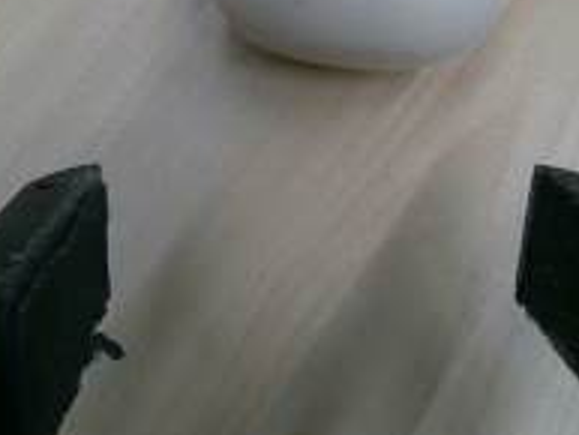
**the camera and point column 112, row 280 less than 200 millimeters apart?**
Yep

**From this vantage point, how far off is point column 379, row 145?**
131 millimeters

**Point column 73, row 103 and point column 517, row 220: distance?**
92 millimeters

**How far does point column 379, row 145 sit from point column 112, row 280?**
59 millimeters

